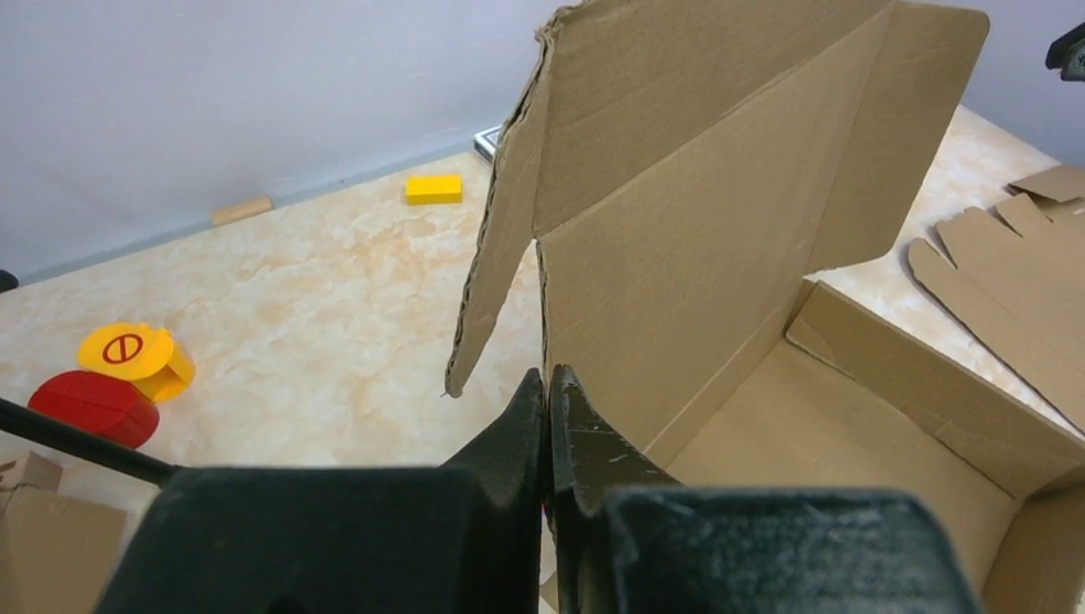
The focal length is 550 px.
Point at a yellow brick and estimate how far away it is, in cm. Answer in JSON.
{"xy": [431, 191], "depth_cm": 50.1}
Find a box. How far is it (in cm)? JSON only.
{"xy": [720, 137], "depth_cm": 18.1}
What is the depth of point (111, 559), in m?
0.309
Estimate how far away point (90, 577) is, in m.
0.295
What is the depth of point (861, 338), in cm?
38.4
